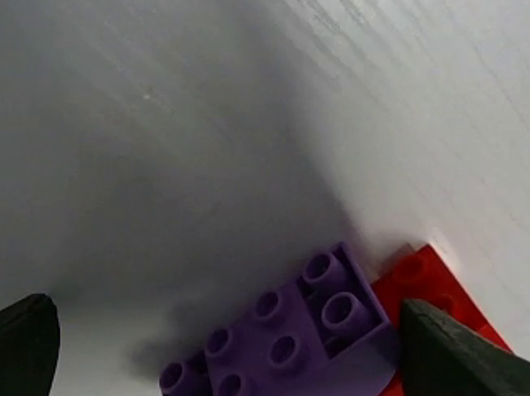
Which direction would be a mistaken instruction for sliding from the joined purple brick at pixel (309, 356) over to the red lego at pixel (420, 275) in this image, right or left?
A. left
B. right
A
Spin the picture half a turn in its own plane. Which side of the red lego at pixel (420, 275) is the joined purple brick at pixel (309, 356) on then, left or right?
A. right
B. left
A
